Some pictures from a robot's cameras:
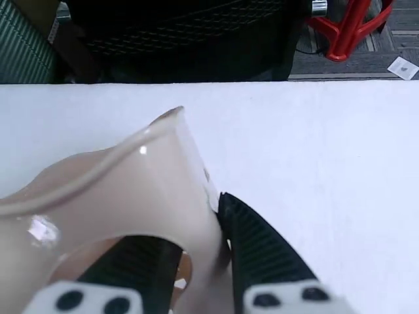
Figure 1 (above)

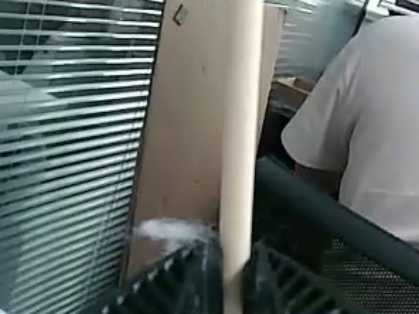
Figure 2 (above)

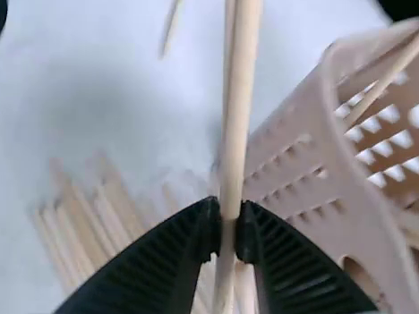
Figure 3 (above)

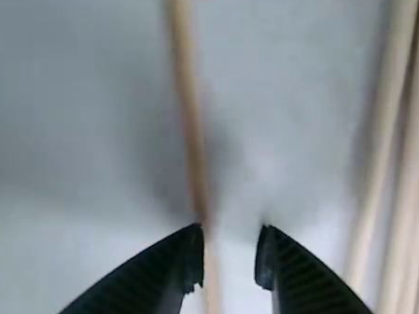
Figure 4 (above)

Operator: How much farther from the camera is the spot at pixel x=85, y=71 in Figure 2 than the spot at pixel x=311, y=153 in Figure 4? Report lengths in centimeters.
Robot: 100.9 centimeters
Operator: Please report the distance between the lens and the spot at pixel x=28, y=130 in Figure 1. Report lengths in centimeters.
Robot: about 33.3 centimeters
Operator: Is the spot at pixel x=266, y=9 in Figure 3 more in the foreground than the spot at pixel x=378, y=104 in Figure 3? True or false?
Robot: false
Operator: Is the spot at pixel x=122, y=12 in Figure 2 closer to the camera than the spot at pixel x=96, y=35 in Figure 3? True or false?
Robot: false
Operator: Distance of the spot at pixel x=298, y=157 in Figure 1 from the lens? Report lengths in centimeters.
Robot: about 30.2 centimeters
